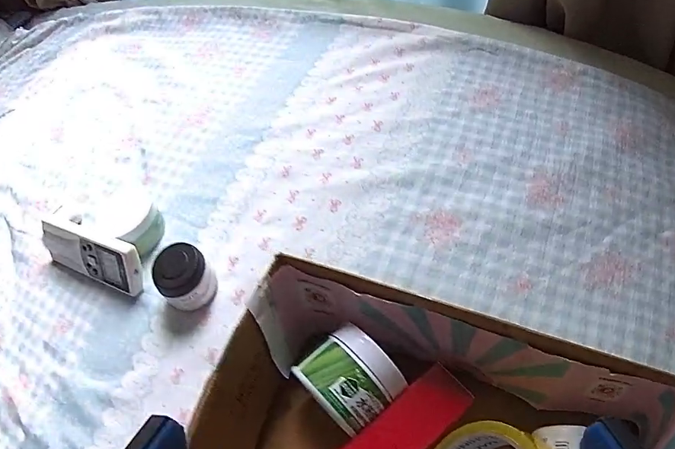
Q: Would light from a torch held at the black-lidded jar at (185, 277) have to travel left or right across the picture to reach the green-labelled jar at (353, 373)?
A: right
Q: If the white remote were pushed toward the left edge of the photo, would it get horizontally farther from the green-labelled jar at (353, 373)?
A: yes
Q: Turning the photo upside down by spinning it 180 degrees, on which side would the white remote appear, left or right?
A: right
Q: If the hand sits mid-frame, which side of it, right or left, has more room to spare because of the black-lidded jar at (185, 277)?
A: right
